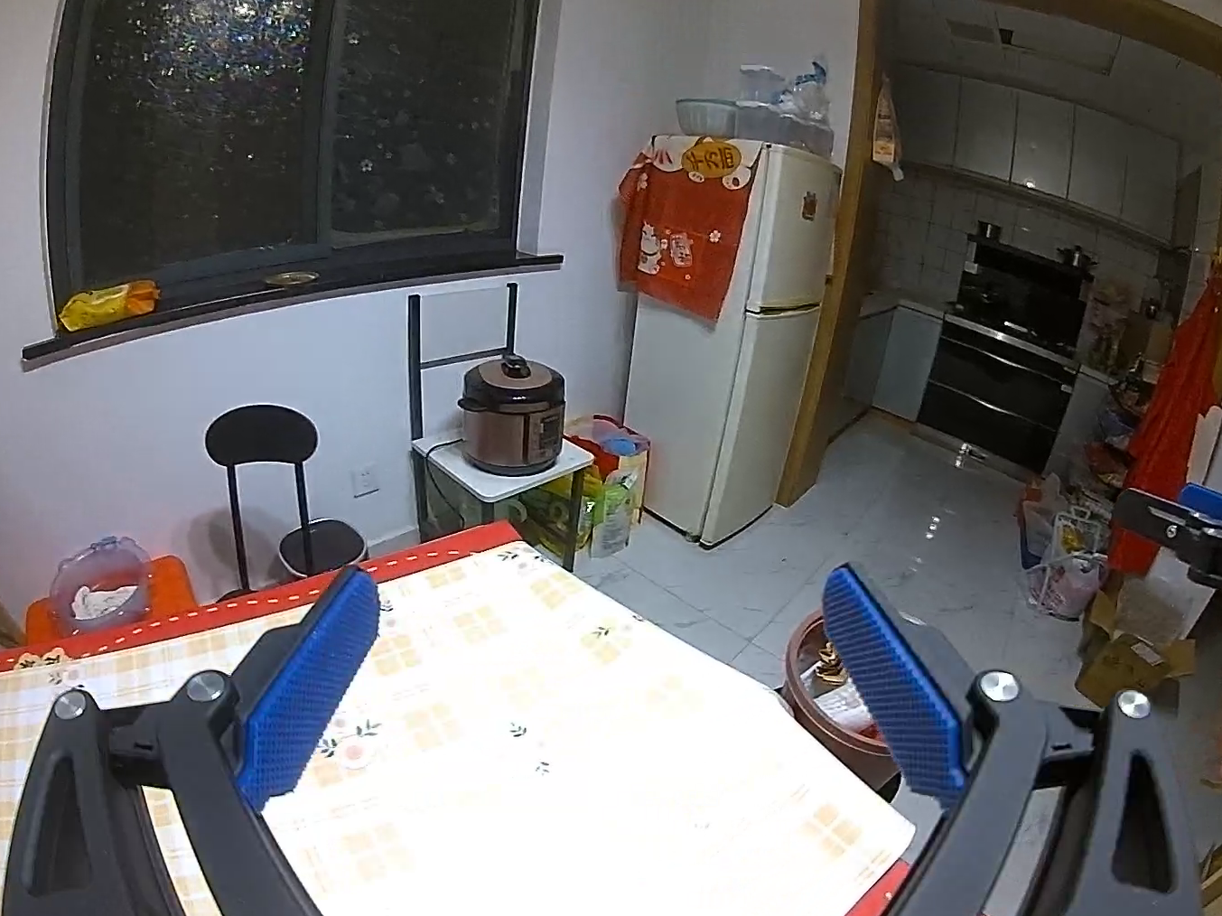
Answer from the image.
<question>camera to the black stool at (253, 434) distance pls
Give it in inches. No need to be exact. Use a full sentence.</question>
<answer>In this image, the depth of the black stool at (253, 434) is roughly 36 in.</answer>
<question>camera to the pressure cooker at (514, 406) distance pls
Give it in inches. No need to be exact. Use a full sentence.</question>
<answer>In this image, the depth of the pressure cooker at (514, 406) is roughly 53 in.</answer>
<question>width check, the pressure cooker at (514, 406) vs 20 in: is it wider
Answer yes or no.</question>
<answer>no</answer>
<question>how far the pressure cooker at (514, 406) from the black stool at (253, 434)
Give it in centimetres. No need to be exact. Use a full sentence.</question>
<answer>Between the pressure cooker at (514, 406) and the black stool at (253, 434), the distance is 63 cm.</answer>
